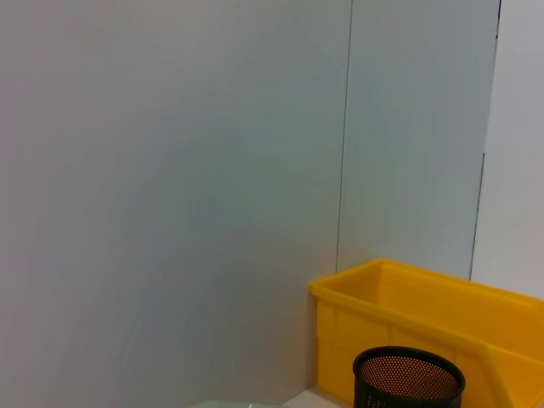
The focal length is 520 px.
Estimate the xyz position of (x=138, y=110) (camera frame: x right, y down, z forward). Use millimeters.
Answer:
(-87, -65, 355)

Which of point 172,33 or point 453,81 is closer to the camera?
point 172,33

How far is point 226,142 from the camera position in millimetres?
419

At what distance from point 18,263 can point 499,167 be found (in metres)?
0.738

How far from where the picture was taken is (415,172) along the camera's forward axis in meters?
0.674

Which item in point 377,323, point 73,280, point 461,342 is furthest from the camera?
point 377,323

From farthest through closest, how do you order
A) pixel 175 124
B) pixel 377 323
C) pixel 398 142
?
1. pixel 398 142
2. pixel 377 323
3. pixel 175 124

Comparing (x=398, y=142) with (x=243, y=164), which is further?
(x=398, y=142)

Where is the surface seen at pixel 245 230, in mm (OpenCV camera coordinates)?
(-18, 22, 452)

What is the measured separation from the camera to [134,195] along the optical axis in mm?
364

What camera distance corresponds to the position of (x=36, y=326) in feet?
1.077

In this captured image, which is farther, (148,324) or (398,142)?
(398,142)

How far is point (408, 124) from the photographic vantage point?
0.639 meters

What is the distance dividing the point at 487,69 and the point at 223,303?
0.584 meters

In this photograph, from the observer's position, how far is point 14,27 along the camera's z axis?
0.949ft

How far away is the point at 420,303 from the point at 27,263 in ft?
1.413

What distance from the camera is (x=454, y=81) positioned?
0.714 metres

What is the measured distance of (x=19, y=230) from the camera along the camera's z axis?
31.1 centimetres

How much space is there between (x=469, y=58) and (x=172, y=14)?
1.706 feet

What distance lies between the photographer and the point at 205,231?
1.373 feet

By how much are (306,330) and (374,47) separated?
309 millimetres

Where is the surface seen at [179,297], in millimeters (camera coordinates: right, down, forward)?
(-68, 73, 410)

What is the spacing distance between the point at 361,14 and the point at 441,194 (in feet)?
1.058
